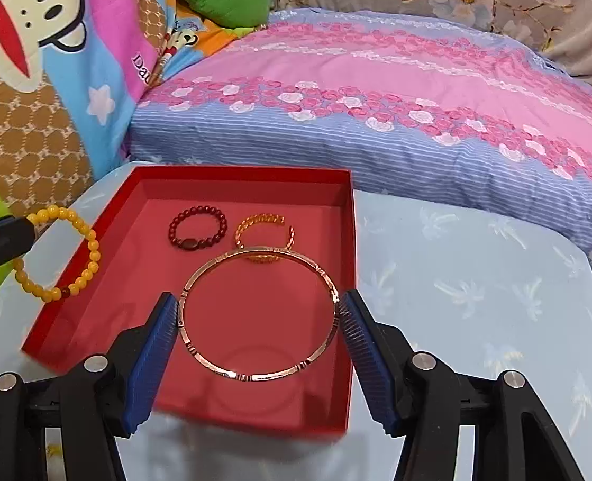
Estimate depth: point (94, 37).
14 inches

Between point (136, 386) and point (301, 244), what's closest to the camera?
point (136, 386)

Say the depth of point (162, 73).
21 inches

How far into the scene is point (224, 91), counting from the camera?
19 inches

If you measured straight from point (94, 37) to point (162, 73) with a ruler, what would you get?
7 inches

